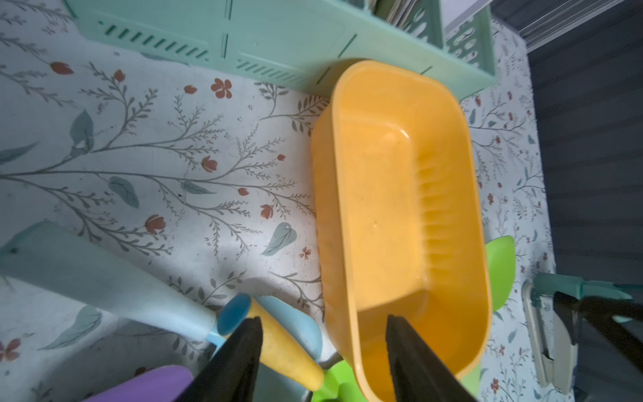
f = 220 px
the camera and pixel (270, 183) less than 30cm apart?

Yes

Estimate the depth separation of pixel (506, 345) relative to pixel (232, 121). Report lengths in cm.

Around 14.9cm deeper.

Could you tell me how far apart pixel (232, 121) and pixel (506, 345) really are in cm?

~46.1cm

